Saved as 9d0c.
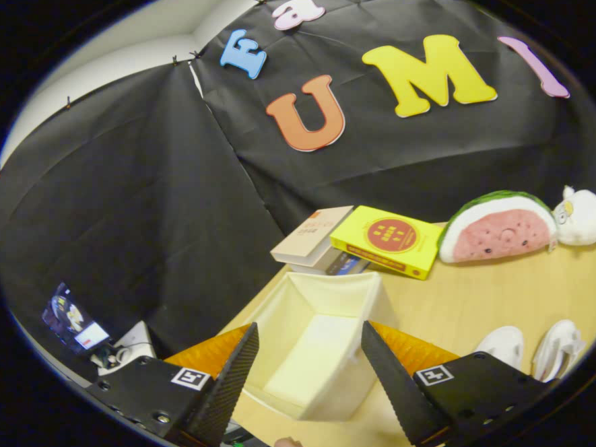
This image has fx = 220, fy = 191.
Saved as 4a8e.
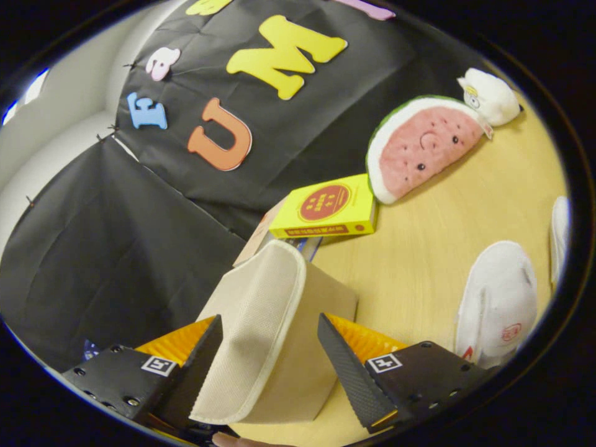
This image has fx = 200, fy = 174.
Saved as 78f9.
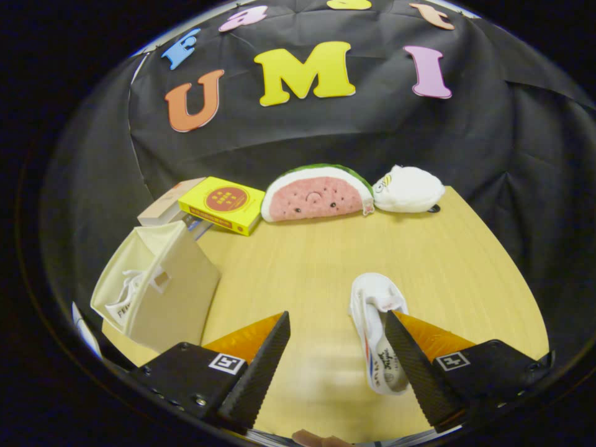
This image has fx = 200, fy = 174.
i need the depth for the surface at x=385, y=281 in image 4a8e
roughly 27.2 cm
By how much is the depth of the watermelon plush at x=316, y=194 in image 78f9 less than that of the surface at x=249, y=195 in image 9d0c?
60.9 cm
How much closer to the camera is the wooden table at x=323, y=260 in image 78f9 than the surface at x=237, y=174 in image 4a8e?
41.9 cm
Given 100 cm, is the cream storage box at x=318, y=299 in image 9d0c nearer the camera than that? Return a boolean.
true
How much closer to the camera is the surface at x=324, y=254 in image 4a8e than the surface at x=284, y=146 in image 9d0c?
43.1 cm
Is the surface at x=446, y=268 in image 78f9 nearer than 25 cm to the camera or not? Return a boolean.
false
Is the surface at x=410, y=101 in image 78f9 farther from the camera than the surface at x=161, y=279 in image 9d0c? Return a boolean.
false
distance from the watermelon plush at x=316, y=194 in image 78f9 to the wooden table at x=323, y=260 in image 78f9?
roughly 19.2 cm
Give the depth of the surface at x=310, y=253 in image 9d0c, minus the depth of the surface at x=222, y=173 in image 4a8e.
-29.9 cm
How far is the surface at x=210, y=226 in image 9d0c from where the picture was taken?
roughly 97.7 cm
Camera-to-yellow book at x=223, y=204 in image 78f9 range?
roughly 57.6 cm
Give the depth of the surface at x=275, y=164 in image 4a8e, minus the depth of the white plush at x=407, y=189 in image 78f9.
31.4 cm
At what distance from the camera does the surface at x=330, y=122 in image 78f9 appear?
roughly 64.3 cm
